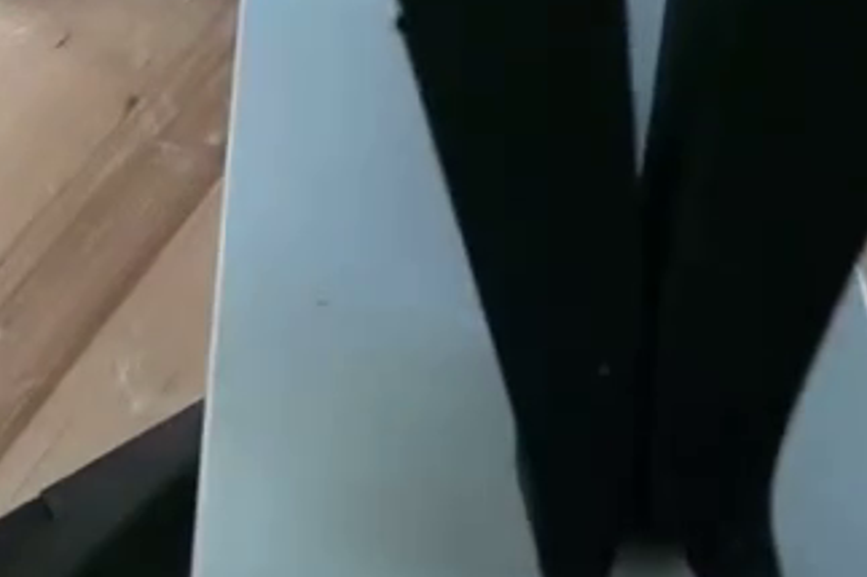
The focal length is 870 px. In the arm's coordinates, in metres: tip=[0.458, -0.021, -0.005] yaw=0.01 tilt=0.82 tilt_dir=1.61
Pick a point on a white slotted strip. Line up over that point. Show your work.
White slotted strip: at (366, 328)
Going straight down, the gripper lands at: (506, 428)
Error right in the image: about -0.014 m
Error up in the image: about -0.002 m
Image right, in the arm's axes = (cos(yaw), sin(yaw)) = (cos(0.01), sin(0.01)) = (1.000, 0.010)
Image up, in the arm's axes = (-sin(yaw), cos(yaw)) = (-0.010, 1.000)
Move = error right * image right + error up * image up = -0.014 * (1.000, 0.010) + (-0.002) * (-0.010, 1.000) = (-0.014, -0.002) m
Target = tip + move = (0.458, -0.021) + (-0.014, -0.002) = (0.444, -0.023) m
Distance to move = sqrt((-0.014)^2 + (-0.002)^2) = 0.014 m
Lined up already (within 0.02 m)? 0.014 < 0.02, so yes
